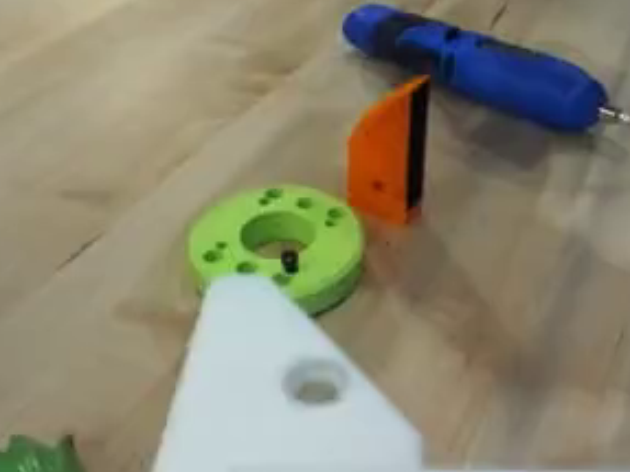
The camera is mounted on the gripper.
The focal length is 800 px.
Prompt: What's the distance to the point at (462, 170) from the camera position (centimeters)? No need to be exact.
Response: 49cm.

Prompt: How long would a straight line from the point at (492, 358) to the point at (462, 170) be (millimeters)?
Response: 154mm.

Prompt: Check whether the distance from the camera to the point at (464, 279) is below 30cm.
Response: Nope.

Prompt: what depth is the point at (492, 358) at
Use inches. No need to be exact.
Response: 15in.

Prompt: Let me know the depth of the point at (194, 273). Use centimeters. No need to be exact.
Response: 40cm.

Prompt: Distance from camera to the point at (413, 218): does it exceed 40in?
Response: Nope.

